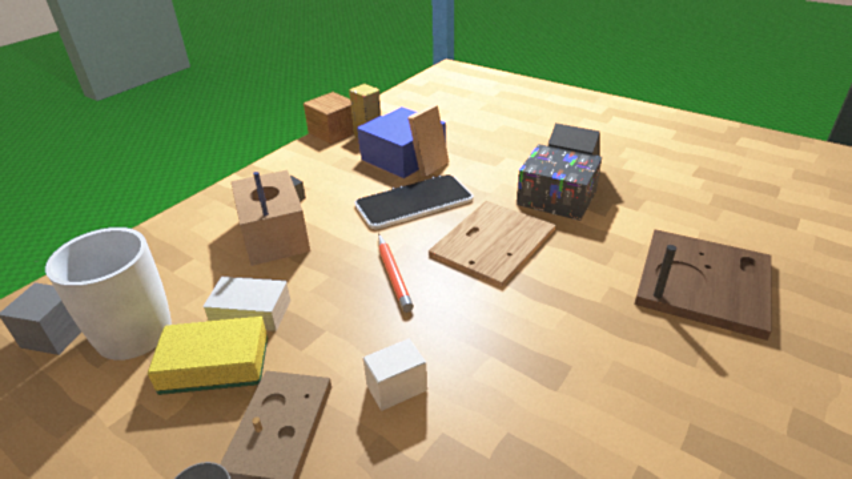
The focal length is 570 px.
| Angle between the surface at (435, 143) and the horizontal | 76° |
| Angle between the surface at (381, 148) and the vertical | 0° |
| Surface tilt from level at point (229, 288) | 0° |
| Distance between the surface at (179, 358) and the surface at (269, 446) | 0.13 m |
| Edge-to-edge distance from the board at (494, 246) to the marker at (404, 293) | 0.04 m |
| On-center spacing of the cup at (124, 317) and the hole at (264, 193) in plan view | 0.21 m |
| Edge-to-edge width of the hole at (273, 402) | 0.02 m |
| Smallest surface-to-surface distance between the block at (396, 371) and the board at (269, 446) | 0.03 m |
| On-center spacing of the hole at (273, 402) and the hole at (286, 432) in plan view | 0.04 m |
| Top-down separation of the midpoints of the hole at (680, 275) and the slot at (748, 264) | 0.08 m |
